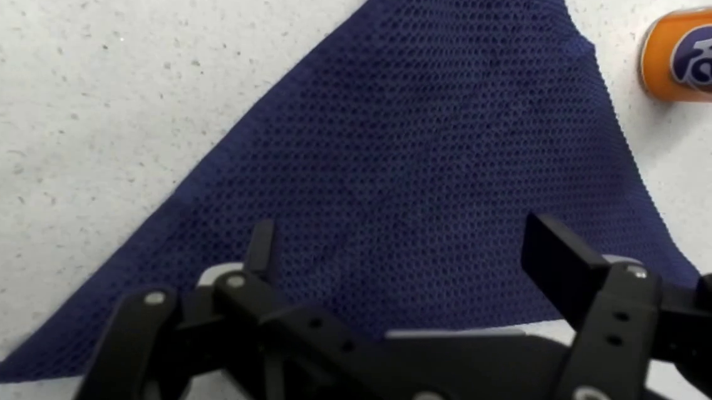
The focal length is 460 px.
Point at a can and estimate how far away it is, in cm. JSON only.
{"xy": [677, 44], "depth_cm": 26.7}
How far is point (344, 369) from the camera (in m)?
0.076
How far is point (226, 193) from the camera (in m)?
0.215
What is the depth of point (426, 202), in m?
0.260
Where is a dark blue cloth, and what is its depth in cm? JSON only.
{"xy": [434, 129], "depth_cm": 25.0}
